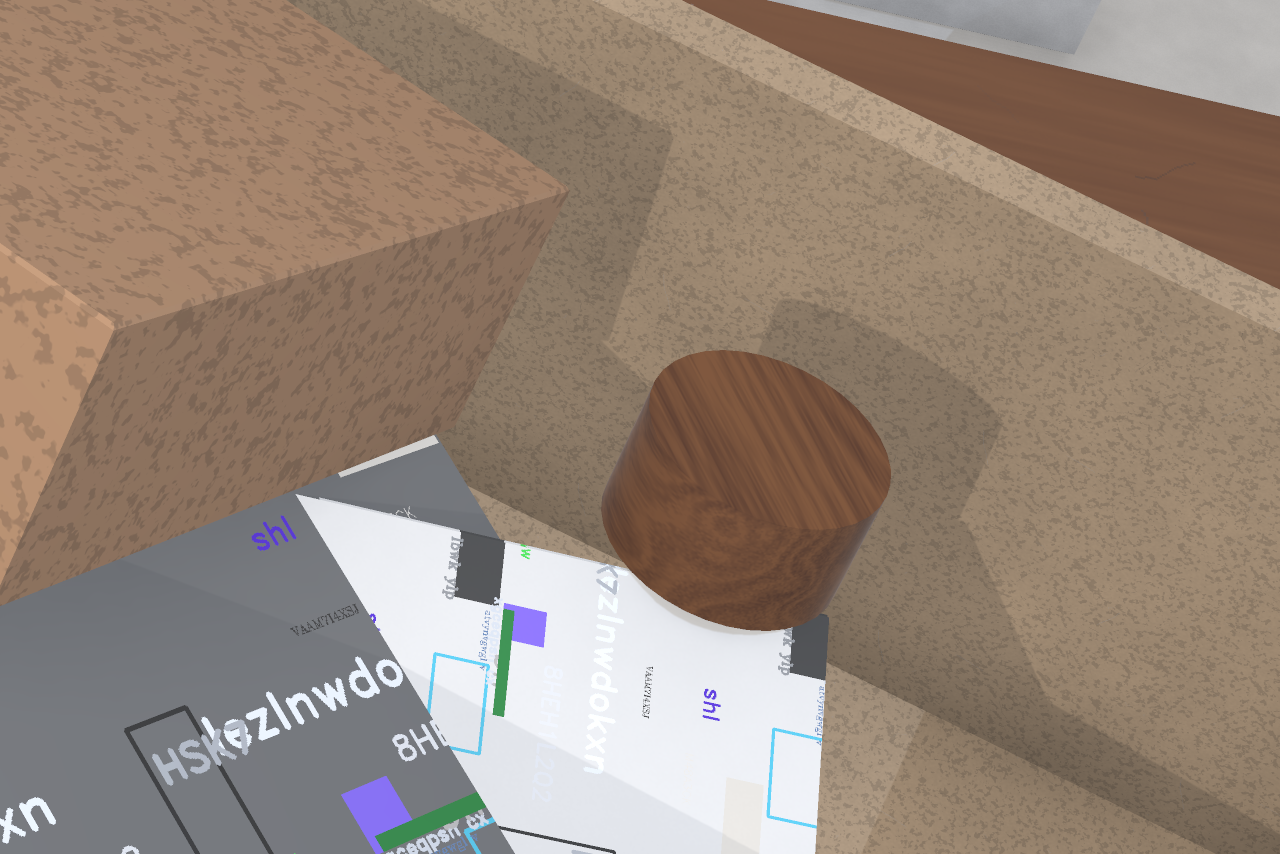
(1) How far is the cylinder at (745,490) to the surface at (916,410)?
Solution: Roughly 10.1cm.
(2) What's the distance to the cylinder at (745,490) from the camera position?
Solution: Roughly 83.9cm.
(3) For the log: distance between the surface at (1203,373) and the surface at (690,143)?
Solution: Roughly 12.1cm.
